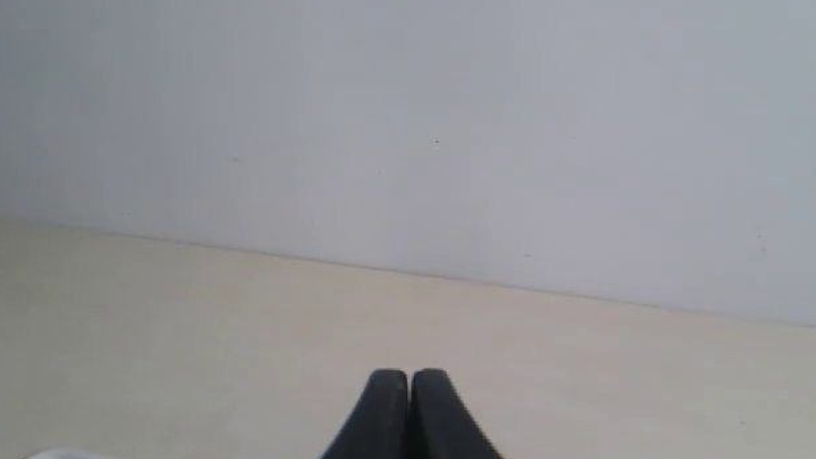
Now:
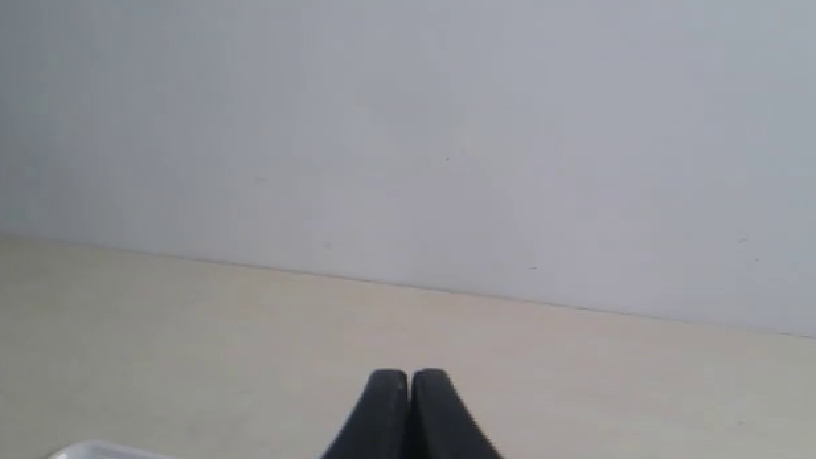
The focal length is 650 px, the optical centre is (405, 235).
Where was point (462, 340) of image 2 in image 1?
[453, 332]
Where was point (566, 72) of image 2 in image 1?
[567, 49]
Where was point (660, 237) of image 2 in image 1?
[663, 225]
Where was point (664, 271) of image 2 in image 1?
[666, 260]
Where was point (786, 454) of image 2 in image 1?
[792, 458]
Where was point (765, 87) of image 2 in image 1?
[782, 68]
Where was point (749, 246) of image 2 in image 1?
[757, 235]
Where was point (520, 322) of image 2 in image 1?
[514, 311]
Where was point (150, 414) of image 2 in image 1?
[123, 417]
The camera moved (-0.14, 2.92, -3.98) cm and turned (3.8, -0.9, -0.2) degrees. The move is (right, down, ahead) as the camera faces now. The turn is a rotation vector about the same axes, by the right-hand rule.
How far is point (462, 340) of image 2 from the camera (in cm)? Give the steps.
In image 1: (453, 332)
Lens distortion: small
Without the rotation = (453, 332) rotated by (-3.8, 0.9, 0.2) degrees = (464, 377)
Disparity in y = 377 - 340 = 37 px
Pixels from centre = 377 - 235 = 142 px
Depth = (focal length * move down - pixels from centre * move ahead) / disparity = (650 * 2.92 - 142 * (-3.98)) / 37 = (1898 - (-565.16)) / 37 = 2463.16 / 37 = 66.6 cm
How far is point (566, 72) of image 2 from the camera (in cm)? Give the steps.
In image 1: (567, 49)
Lens distortion: small
Without the rotation = (567, 49) rotated by (-3.8, 0.9, 0.2) degrees = (576, 95)
Disparity in y = 95 - 72 = 23 px
Pixels from centre = 95 - 235 = -140 px
Depth = (focal length * move down - pixels from centre * move ahead) / disparity = (650 * 2.92 - (-140) * (-3.98)) / 23 = (1898 - 557.2) / 23 = 1340.8 / 23 = 58.3 cm
